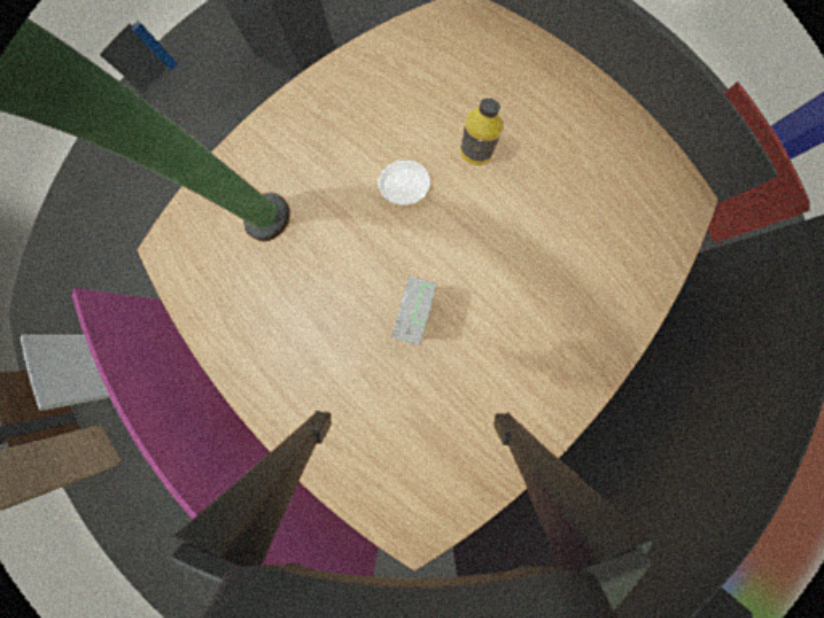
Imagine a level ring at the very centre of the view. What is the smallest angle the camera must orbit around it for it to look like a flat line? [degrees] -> 86 degrees
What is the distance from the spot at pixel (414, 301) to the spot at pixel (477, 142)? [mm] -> 276 mm
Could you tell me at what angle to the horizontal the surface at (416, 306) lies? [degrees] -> 0 degrees
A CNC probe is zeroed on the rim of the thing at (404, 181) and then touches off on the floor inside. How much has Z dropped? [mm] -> 14 mm
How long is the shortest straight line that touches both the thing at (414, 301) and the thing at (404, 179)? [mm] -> 135 mm
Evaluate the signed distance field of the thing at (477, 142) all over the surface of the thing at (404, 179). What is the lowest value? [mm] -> 75 mm
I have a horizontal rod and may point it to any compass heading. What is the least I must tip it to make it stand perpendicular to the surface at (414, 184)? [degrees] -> 89 degrees
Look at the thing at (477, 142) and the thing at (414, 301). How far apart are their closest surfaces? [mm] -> 242 mm
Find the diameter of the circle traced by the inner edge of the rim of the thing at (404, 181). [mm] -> 80 mm
